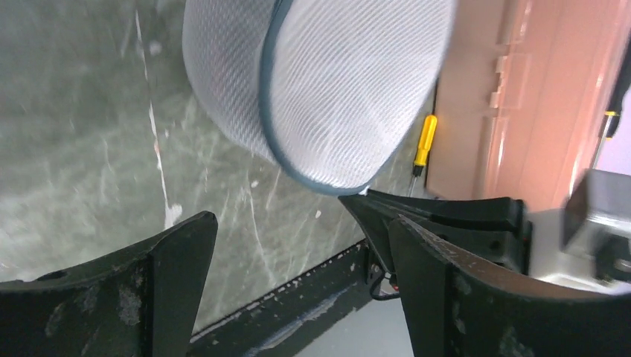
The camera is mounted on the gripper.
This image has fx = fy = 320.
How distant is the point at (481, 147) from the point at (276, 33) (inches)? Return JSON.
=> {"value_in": 16.2}
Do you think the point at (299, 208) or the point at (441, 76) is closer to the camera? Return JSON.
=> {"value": "point at (299, 208)"}
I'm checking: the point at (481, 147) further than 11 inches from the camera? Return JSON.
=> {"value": true}
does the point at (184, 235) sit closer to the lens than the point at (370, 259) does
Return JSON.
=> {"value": true}
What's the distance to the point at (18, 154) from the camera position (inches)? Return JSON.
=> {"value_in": 7.3}
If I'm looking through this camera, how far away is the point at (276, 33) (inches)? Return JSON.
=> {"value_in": 5.8}
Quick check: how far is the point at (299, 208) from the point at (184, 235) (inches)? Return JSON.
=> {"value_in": 10.0}
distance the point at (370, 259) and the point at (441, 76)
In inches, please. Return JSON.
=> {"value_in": 12.0}
